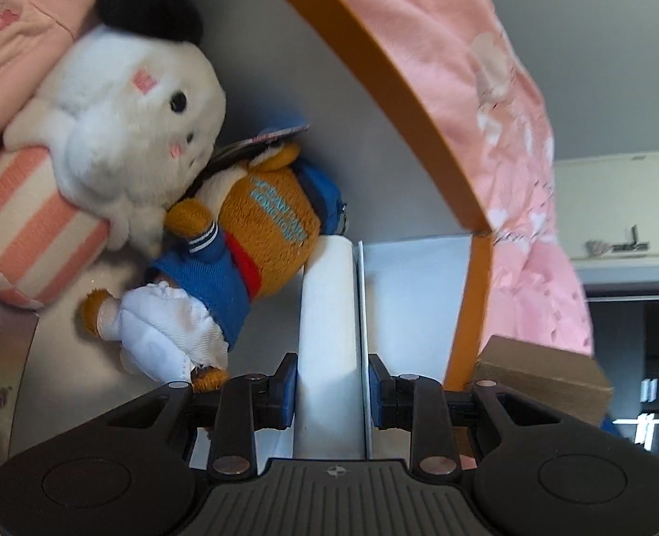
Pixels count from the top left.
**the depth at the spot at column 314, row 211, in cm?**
15.6 centimeters

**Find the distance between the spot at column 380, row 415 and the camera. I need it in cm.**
10.2 centimeters

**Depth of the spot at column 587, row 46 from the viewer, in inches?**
46.9 inches

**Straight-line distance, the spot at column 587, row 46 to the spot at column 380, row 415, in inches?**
82.9 inches

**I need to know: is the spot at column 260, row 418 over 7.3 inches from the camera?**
nope

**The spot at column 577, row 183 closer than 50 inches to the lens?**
nope

